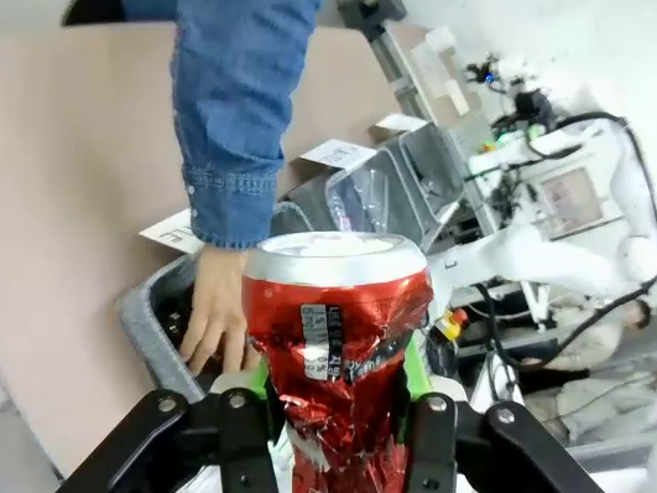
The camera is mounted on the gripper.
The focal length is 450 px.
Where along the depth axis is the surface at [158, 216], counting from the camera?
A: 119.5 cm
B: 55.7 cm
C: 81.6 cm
B
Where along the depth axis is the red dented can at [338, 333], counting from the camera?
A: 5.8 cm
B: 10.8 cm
B
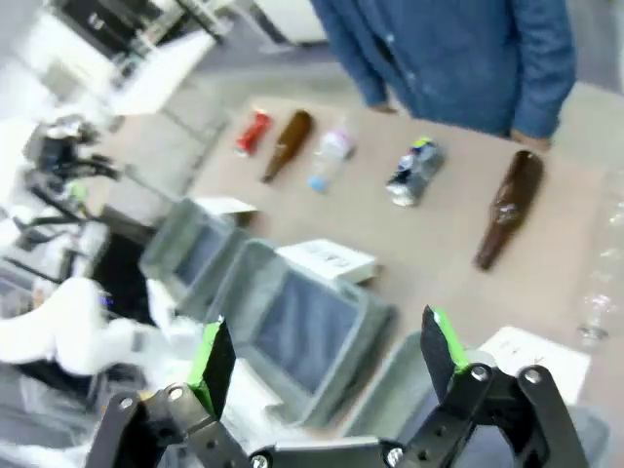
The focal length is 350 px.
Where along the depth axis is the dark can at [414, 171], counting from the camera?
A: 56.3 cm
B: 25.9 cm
A
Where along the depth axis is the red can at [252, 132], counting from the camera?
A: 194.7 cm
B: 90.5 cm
B
